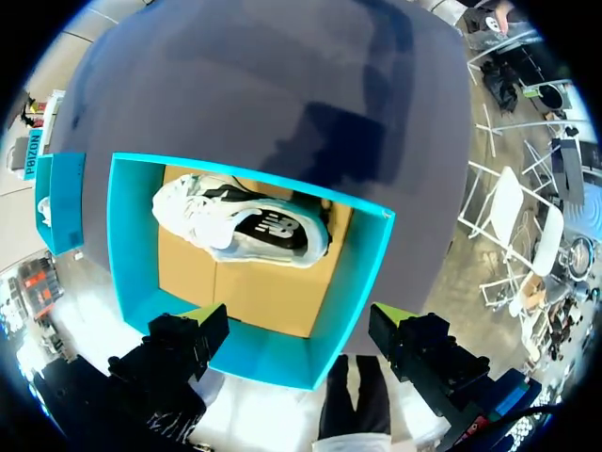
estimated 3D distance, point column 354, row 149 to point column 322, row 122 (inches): 2.7
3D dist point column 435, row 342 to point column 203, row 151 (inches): 15.0
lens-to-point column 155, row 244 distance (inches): 13.1
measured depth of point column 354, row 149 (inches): 11.8
